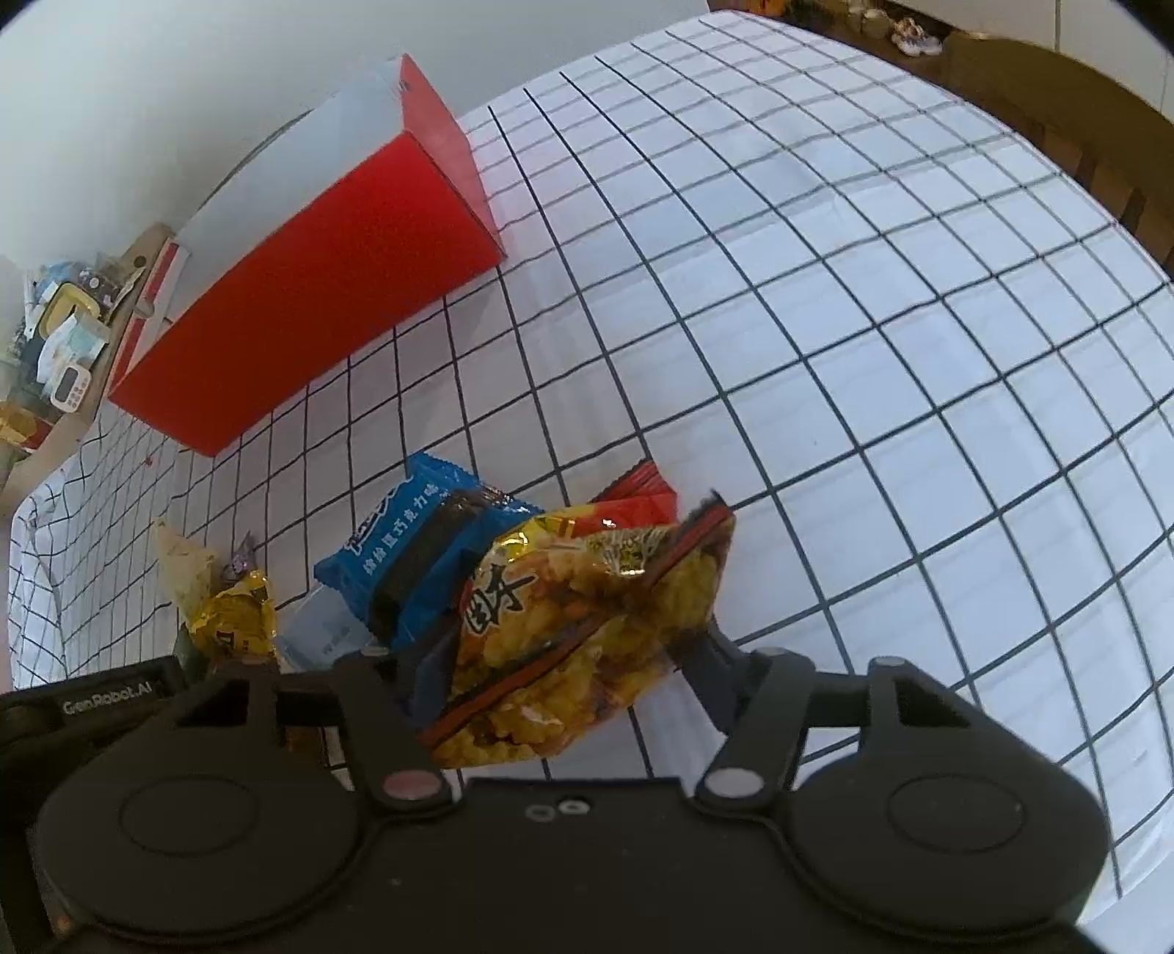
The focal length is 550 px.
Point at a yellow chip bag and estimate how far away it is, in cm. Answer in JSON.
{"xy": [569, 627], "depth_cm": 12.2}
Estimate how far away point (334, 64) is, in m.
0.735
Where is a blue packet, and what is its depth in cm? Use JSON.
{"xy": [405, 564], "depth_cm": 19.9}
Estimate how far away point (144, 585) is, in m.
0.351
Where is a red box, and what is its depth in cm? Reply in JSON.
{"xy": [360, 216], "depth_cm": 24.1}
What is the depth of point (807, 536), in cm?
18.3
